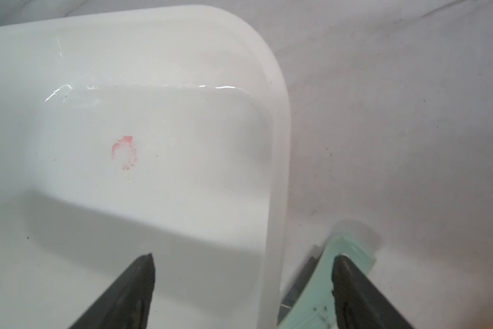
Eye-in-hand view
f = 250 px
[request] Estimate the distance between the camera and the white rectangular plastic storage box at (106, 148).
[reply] Approx. 19.0 cm.
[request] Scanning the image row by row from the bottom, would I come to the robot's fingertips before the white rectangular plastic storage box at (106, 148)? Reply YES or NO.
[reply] YES.
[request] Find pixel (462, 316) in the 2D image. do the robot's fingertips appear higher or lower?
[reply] Higher.
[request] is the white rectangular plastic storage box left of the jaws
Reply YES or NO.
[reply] YES.
